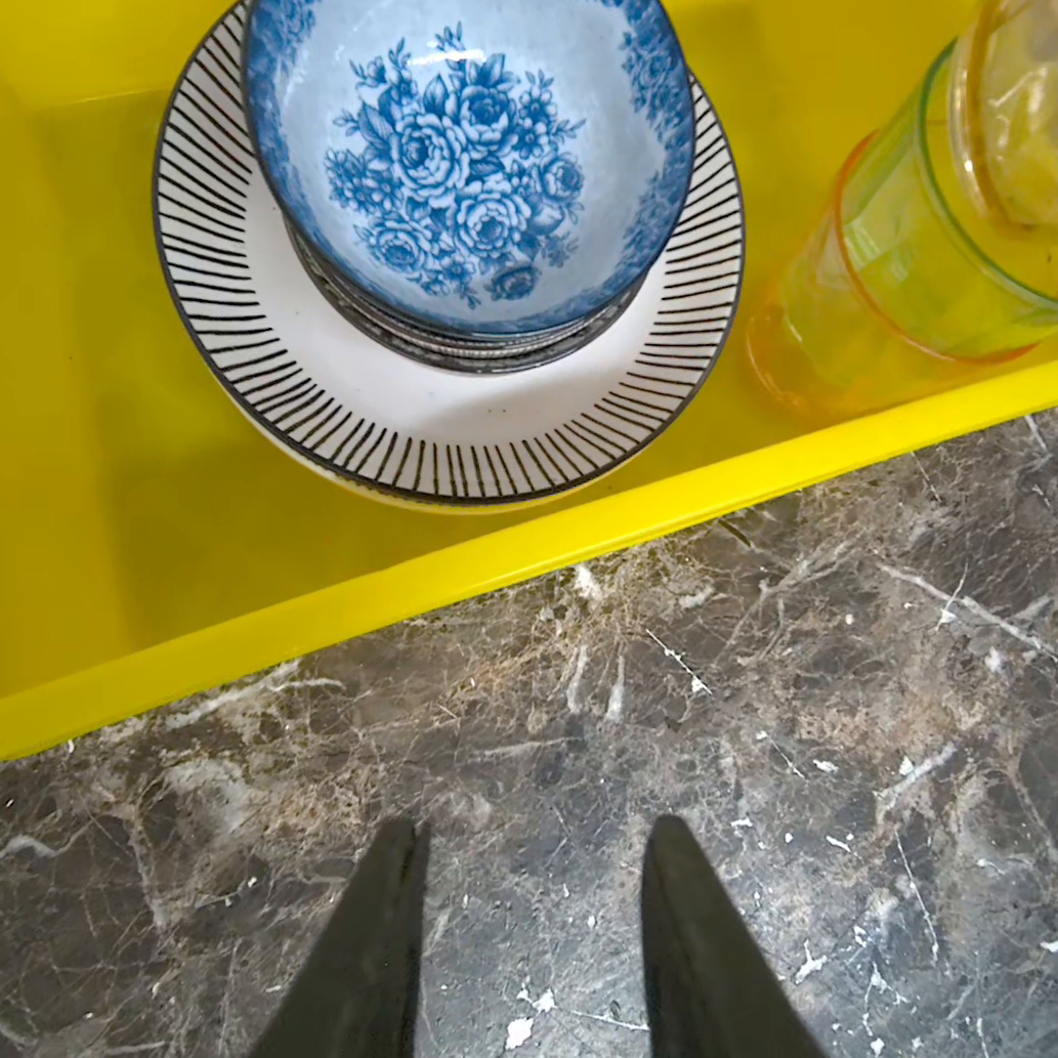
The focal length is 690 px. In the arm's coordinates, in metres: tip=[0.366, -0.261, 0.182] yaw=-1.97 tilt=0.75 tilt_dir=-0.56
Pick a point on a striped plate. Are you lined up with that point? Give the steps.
Striped plate: pixel (413, 432)
Where the gripper would land if lowered vertically: (457, 746)
Gap right in the picture ≈ -0.020 m
Gap up in the picture ≈ 0.100 m
Picture right, in the arm's axes = (cos(yaw), sin(yaw)) = (cos(-1.97), sin(-1.97)) = (-0.389, -0.921)
Picture up, in the arm's axes = (-sin(yaw), cos(yaw)) = (0.921, -0.389)
Move = gap right * picture right + gap up * picture up = -0.020 * (-0.389, -0.921) + 0.100 * (0.921, -0.389) = (0.100, -0.020) m
Goal = tip + move = (0.366, -0.261) + (0.100, -0.020) = (0.466, -0.281) m
Distance to move = sqrt(0.100^2 + (-0.020)^2) = 0.102 m
Lined up (within 0.02 m)? 0.102 >= 0.02, so no
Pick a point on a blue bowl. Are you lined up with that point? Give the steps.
Blue bowl: pixel (468, 78)
Where the gripper would land if lowered vertically: (457, 746)
Gap right in the picture ≈ -0.008 m
Gap up in the picture ≈ 0.195 m
Picture right, in the arm's axes = (cos(yaw), sin(yaw)) = (cos(-1.97), sin(-1.97)) = (-0.389, -0.921)
Picture up, in the arm's axes = (-sin(yaw), cos(yaw)) = (0.921, -0.389)
Move = gap right * picture right + gap up * picture up = -0.008 * (-0.389, -0.921) + 0.195 * (0.921, -0.389) = (0.183, -0.068) m
Goal = tip + move = (0.366, -0.261) + (0.183, -0.068) = (0.549, -0.329) m
Distance to move = sqrt(0.183^2 + (-0.068)^2) = 0.195 m
Lined up (within 0.02 m)? 0.195 >= 0.02, so no
